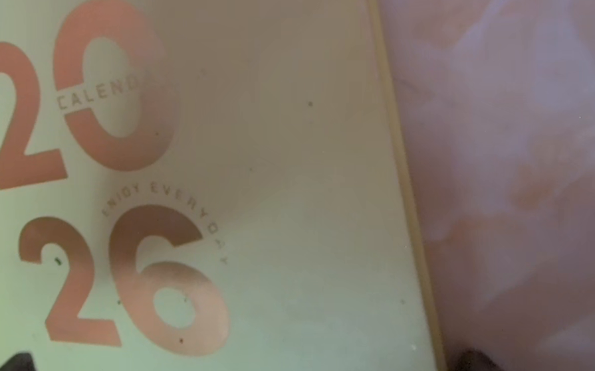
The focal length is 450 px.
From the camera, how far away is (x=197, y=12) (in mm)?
86

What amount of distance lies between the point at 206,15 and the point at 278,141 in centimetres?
2.8

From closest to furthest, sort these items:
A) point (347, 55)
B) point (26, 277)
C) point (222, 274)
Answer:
point (347, 55) → point (222, 274) → point (26, 277)

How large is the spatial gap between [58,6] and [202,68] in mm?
41

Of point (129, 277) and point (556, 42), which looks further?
point (129, 277)

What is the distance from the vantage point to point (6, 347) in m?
0.14

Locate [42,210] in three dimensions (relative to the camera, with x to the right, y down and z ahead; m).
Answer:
(-0.071, 0.006, 0.117)

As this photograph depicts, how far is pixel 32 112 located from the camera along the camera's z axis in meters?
0.11

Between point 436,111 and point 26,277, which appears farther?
point 26,277

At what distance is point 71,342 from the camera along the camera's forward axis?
13.0cm

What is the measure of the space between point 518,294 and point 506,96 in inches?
1.49

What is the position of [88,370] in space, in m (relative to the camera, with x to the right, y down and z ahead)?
(-0.063, 0.050, 0.132)

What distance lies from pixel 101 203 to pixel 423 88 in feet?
0.26

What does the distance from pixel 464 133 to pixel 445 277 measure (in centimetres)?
3.0

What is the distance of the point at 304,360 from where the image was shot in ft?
0.34

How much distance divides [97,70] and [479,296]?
0.10 metres

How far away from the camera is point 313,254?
3.75 inches

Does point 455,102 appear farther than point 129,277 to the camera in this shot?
No

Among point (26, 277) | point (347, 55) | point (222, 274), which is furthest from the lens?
point (26, 277)

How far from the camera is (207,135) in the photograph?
0.307 ft

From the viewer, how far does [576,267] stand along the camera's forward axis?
94 millimetres

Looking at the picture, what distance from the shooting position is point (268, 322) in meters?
0.10

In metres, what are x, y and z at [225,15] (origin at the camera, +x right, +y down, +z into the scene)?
(-0.014, -0.032, 0.085)
